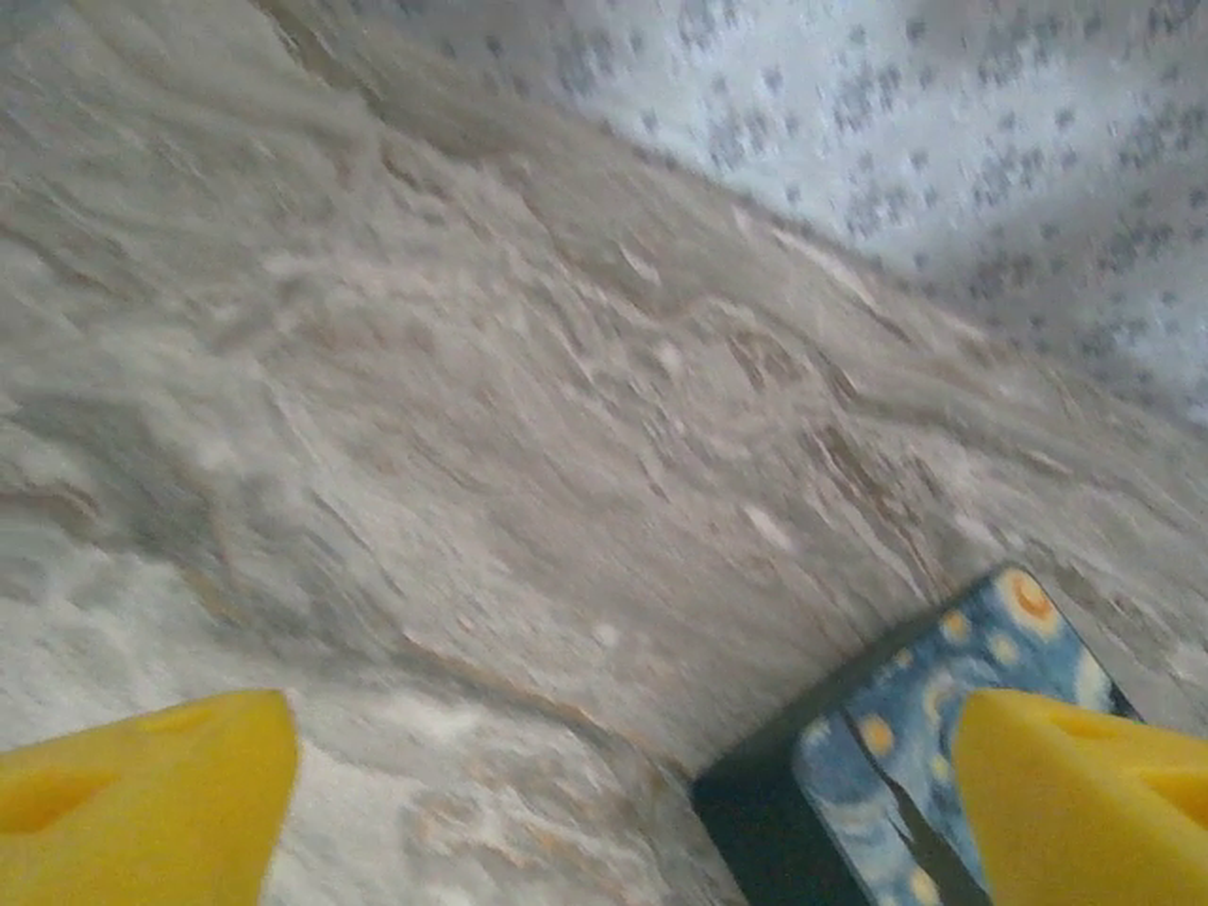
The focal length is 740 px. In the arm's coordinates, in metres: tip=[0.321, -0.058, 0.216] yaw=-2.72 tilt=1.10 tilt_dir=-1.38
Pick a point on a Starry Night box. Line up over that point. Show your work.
Starry Night box: pixel (833, 810)
Where the gripper would land: (381, 876)
Offset right in the picture ≈ 0.130 m
Offset up in the picture ≈ 0.018 m
Picture right, in the arm's axes = (cos(yaw), sin(yaw)) = (cos(-2.72), sin(-2.72)) = (-0.912, -0.409)
Picture up, in the arm's axes = (-sin(yaw), cos(yaw)) = (0.409, -0.912)
Move = offset right × picture right + offset up × picture up = 0.130 × (-0.912, -0.409) + 0.018 × (0.409, -0.912) = (-0.111, -0.070) m
New position = tip + move = (0.321, -0.058) + (-0.111, -0.070) = (0.210, -0.128) m
Distance to move = √((-0.111)² + (-0.070)²) = 0.131 m
Lined up before moving (within 0.02 m)? 0.131 ≥ 0.02, so no
